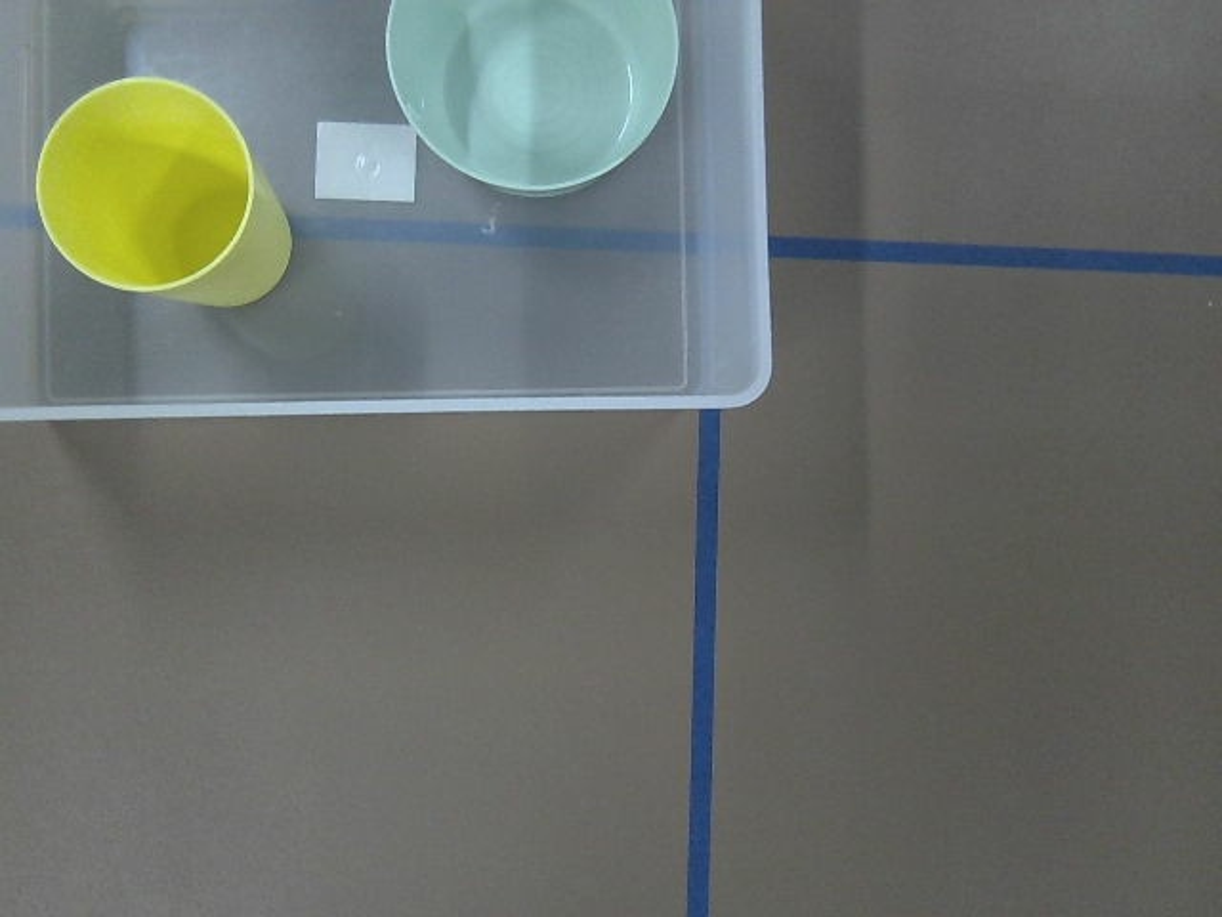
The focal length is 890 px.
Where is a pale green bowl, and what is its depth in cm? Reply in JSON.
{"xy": [531, 86], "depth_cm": 40.7}
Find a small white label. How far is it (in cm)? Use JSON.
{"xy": [363, 161], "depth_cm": 40.5}
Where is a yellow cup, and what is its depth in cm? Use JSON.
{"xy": [153, 191], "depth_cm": 37.6}
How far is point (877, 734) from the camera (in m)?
0.412
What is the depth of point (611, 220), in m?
0.410
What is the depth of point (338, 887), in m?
0.398
